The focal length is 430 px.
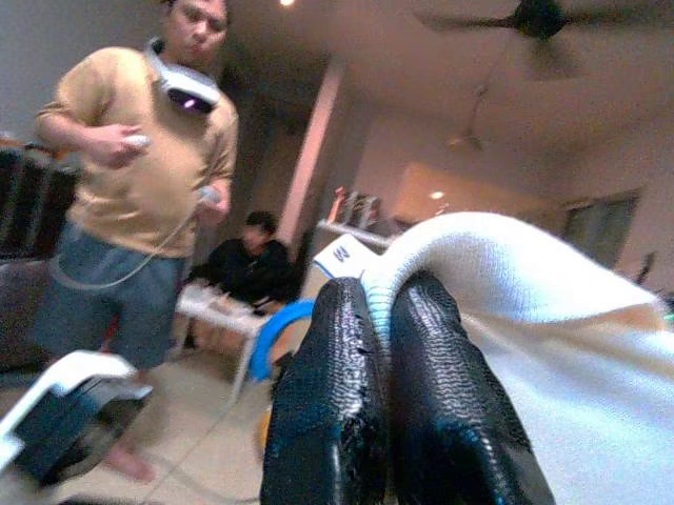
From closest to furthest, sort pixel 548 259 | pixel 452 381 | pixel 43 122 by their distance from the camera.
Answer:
pixel 452 381, pixel 548 259, pixel 43 122

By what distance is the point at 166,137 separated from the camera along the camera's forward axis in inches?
44.81

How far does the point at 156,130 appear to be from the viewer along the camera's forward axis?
1.116 meters

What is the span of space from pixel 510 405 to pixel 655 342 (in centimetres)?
5.4

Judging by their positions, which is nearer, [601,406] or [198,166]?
[601,406]

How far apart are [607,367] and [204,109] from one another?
3.774 ft

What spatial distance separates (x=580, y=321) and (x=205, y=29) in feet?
3.823

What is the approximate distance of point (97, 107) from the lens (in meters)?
1.039

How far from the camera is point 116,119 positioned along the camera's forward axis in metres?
1.064

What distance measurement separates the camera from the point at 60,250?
3.833 feet

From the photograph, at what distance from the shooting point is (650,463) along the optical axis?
9.2 centimetres

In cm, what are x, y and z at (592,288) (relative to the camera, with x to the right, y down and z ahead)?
(5.5, 0.9, 9.2)

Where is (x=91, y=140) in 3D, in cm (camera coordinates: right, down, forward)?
(-53.2, -23.1, 91.3)

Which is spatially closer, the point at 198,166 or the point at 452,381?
the point at 452,381

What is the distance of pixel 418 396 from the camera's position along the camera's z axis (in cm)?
6.3

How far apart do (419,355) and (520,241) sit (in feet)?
0.128

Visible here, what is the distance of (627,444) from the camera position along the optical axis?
0.307 feet

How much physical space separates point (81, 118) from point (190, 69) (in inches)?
11.34

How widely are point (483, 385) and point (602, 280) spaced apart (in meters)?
0.052

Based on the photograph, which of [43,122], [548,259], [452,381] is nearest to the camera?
[452,381]

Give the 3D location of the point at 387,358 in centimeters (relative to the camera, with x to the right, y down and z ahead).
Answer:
(0.9, 1.9, 7.4)

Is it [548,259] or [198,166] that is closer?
[548,259]

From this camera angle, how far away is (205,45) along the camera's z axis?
41.86 inches
